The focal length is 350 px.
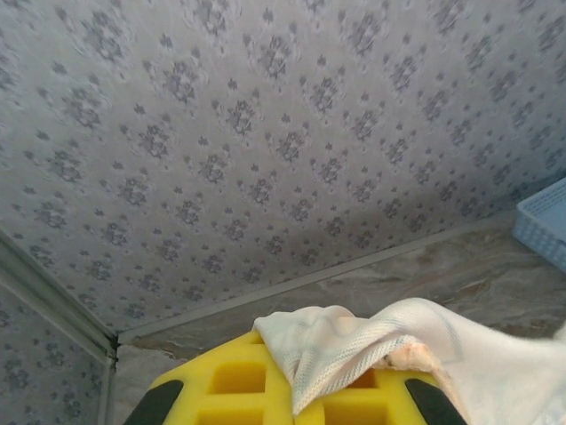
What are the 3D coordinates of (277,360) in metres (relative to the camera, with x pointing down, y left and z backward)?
(0.030, 0.001, -0.070)

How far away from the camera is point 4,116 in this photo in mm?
387

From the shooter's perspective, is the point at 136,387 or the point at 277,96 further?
the point at 136,387

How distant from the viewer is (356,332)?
2.78 inches

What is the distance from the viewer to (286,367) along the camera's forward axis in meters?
0.066

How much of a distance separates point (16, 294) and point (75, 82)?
33.3 cm

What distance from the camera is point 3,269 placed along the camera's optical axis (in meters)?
0.483

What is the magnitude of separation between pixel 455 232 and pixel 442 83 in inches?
13.23

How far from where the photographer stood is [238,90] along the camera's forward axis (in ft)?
1.428

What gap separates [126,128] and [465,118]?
50.6 cm

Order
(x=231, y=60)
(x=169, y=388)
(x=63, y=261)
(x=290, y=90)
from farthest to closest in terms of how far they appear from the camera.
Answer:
(x=63, y=261) > (x=290, y=90) > (x=231, y=60) > (x=169, y=388)

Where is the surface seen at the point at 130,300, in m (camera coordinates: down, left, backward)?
(0.159, 0.278, -0.634)

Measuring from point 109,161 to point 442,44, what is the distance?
467 mm

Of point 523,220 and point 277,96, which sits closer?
point 277,96

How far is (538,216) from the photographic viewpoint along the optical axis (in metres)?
0.684

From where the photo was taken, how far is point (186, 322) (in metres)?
0.668

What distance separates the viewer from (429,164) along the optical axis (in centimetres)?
60.2

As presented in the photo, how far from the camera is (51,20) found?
342 mm

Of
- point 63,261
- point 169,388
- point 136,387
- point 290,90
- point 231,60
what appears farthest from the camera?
point 136,387

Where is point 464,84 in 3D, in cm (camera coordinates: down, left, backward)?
(-19.1, -27.1, -51.4)

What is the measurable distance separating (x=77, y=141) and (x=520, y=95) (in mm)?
656

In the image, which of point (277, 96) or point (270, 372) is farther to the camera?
point (277, 96)

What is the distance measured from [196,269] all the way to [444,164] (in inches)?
18.90
